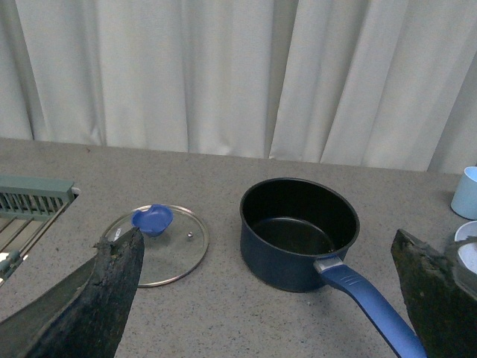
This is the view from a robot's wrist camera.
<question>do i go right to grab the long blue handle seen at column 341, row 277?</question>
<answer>yes</answer>
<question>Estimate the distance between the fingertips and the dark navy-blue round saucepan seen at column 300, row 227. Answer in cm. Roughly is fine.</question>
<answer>approx. 43 cm</answer>
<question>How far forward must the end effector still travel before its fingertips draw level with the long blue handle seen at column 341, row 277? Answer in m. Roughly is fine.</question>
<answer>approx. 0.15 m</answer>
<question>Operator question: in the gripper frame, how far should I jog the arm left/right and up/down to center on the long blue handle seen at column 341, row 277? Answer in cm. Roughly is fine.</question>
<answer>11 cm right; 19 cm down</answer>
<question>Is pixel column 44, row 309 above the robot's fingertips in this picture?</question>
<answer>no</answer>
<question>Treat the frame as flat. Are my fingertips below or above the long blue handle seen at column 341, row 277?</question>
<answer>above</answer>
